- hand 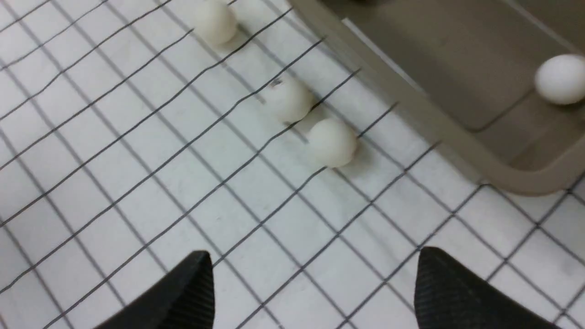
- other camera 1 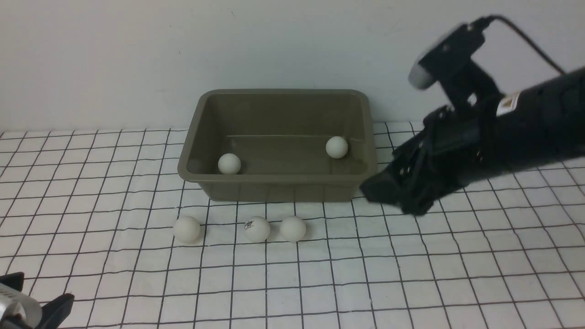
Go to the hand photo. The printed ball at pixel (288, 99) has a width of 4.0 cm.
